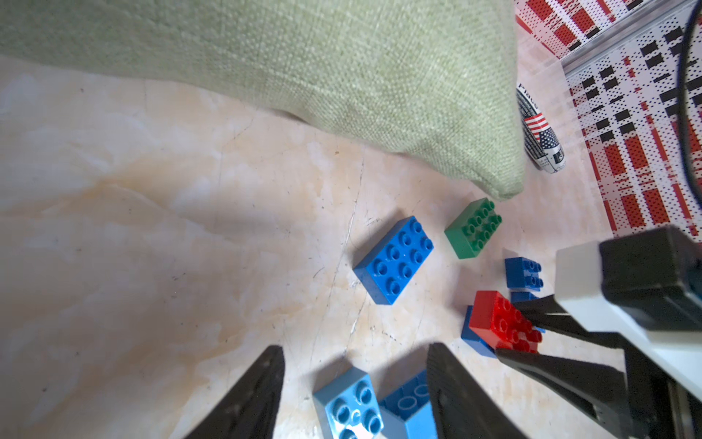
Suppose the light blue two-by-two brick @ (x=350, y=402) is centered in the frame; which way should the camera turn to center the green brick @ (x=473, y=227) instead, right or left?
right

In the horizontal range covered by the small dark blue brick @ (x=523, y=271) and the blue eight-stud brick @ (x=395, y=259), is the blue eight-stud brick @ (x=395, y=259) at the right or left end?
left

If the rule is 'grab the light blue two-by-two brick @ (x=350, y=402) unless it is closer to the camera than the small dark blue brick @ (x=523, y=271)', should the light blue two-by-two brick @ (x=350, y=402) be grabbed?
no

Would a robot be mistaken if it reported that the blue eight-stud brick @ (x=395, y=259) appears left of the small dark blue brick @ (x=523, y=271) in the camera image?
no

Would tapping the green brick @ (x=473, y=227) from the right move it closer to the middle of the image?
yes

